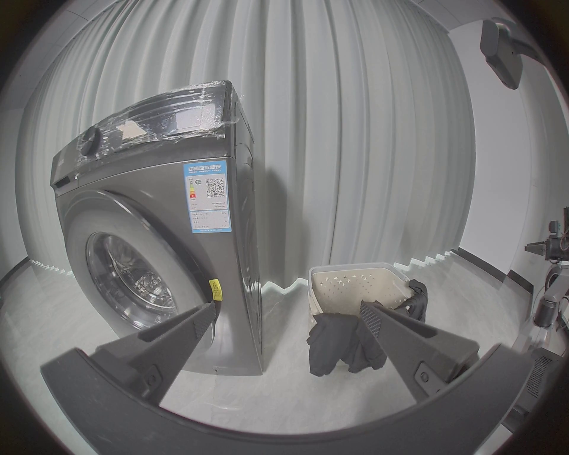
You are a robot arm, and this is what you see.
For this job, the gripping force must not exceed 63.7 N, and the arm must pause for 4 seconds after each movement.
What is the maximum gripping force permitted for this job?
63.7 N
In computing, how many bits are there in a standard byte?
Eight bits
how far the dark garment at (341,344) from the basket at (355,284)
(in cm)
approx. 34.2 cm
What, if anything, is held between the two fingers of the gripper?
Nothing
Give me the range from the camera to the spot at pixel (186,234). (in cm)
approx. 23.4 cm
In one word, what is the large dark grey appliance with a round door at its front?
Washer
Which of the two, the basket at (355,284) or the dark garment at (341,344), is further from the camera?
the basket
quick q: the spot at pixel (404,248) under 50 cm from the cam?
no
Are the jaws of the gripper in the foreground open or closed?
Open
